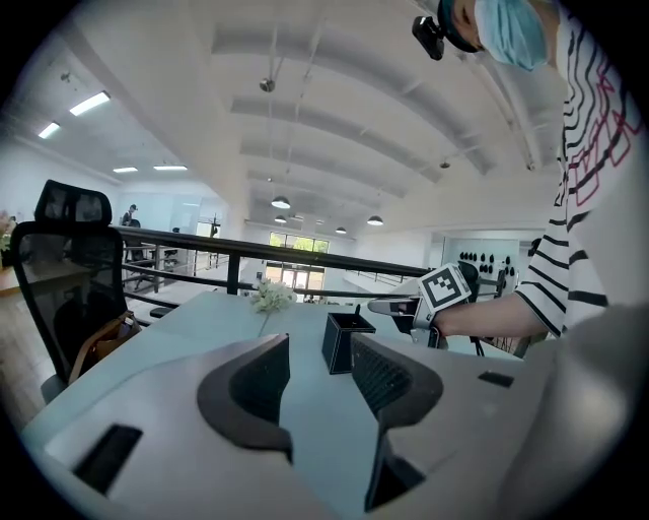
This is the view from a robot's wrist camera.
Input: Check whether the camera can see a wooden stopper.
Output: no
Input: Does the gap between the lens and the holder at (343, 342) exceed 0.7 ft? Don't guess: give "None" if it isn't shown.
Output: yes
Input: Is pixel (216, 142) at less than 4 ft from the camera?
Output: no
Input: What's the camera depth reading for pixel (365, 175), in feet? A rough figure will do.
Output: 15
